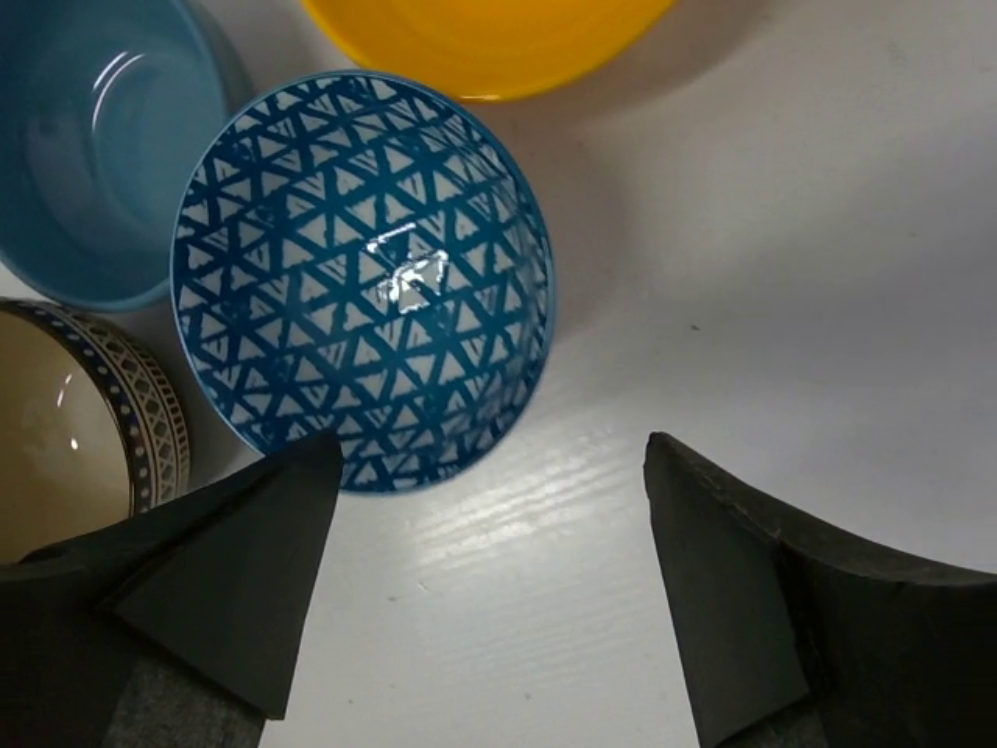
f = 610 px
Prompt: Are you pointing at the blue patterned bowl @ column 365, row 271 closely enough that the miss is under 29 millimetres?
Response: no

